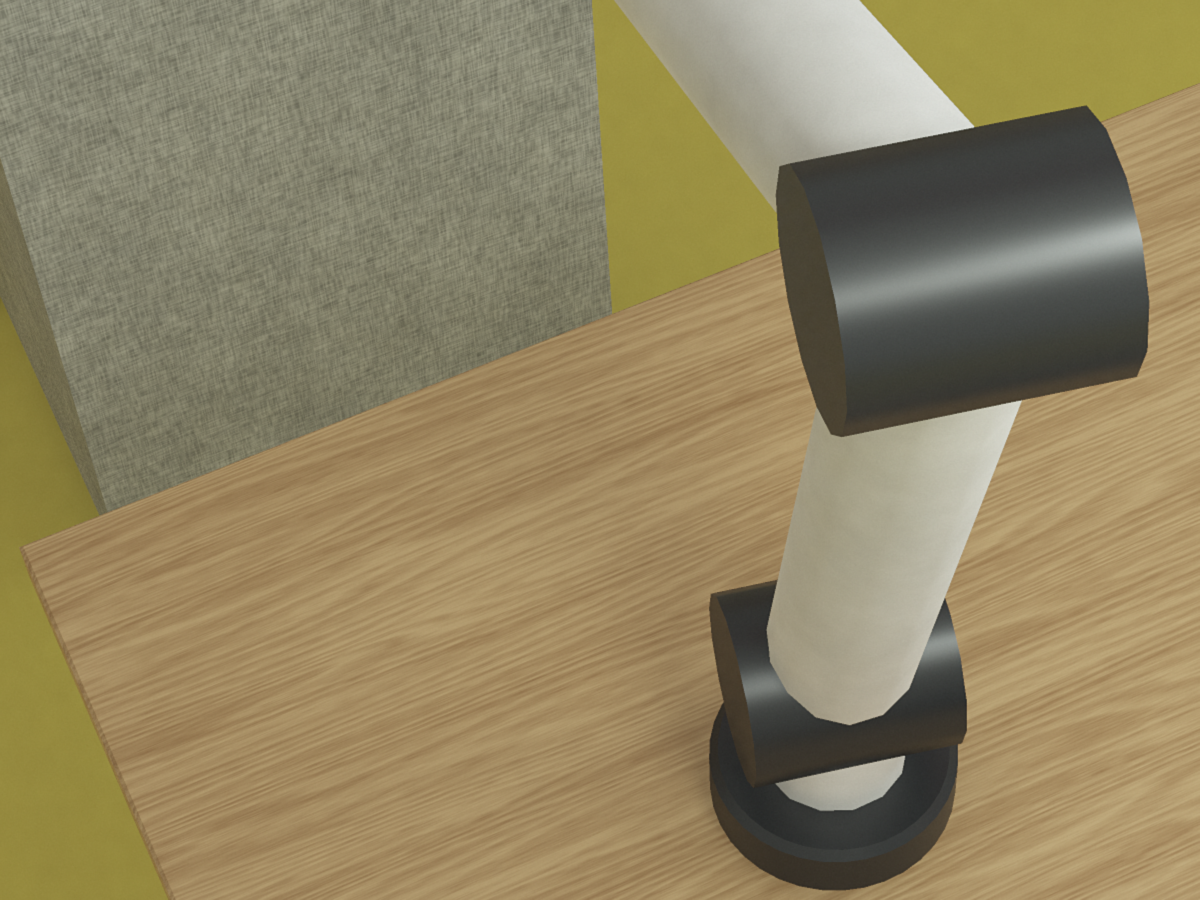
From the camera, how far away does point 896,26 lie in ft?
9.207

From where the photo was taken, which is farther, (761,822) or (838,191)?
(761,822)

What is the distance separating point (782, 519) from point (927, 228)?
0.624 meters

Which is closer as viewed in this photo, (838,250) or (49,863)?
(838,250)

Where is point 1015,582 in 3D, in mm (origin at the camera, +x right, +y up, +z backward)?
(200, -64, -1507)

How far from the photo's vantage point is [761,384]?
5.194 ft

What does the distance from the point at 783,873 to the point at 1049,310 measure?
541mm

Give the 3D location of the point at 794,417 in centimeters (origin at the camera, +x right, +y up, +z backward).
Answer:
(9.7, 1.6, -157.0)

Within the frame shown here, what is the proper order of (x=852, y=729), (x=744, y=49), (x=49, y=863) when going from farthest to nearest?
(x=49, y=863)
(x=852, y=729)
(x=744, y=49)

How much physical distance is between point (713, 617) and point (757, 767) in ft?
0.251

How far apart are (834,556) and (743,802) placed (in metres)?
0.290

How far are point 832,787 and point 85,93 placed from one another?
905mm

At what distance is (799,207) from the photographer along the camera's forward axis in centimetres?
94.1

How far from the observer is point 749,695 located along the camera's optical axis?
131.7 cm

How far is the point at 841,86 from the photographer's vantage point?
99.5cm

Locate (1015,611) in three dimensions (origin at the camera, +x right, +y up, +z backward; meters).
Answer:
(0.198, -0.077, -1.498)

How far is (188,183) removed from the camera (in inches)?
85.86

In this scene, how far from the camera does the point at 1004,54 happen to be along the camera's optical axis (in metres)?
2.781

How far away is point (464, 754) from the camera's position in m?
1.465

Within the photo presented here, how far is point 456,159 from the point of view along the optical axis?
2.286 meters

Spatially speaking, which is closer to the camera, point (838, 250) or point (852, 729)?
point (838, 250)

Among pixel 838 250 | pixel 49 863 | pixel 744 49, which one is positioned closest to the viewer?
pixel 838 250

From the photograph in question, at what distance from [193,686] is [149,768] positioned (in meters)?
0.048
